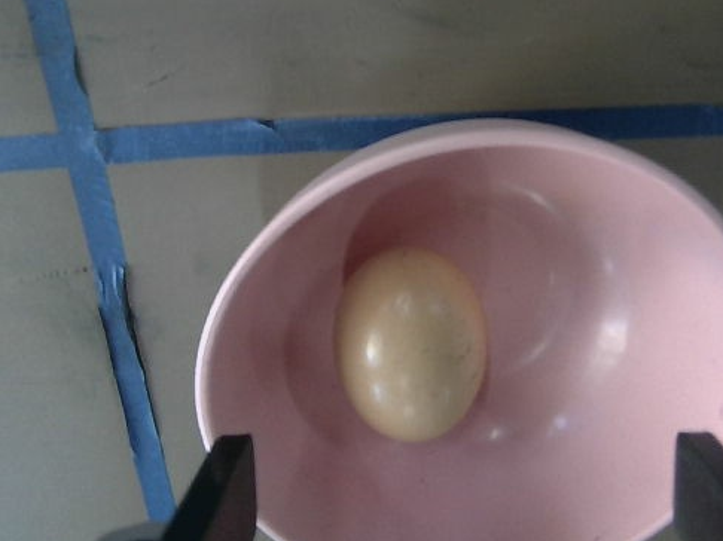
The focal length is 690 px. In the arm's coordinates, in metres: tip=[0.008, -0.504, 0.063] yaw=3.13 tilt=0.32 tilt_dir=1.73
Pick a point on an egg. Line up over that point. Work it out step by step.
Egg: pixel (411, 323)
Where the gripper would land: (449, 384)
Offset right in the image ≈ -0.010 m
Offset up in the image ≈ 0.016 m
Image right, in the arm's axes = (cos(yaw), sin(yaw)) = (cos(3.13), sin(3.13)) = (-1.000, 0.012)
Image up, in the arm's axes = (-sin(yaw), cos(yaw)) = (-0.012, -1.000)
Move = offset right × image right + offset up × image up = -0.010 × (-1.000, 0.012) + 0.016 × (-0.012, -1.000) = (0.010, -0.016) m
Goal = tip + move = (0.008, -0.504) + (0.010, -0.016) = (0.018, -0.520) m
Distance to move = √(0.010² + (-0.016)²) = 0.019 m
Already lined up (within 0.02 m)? 0.019 < 0.02, so yes
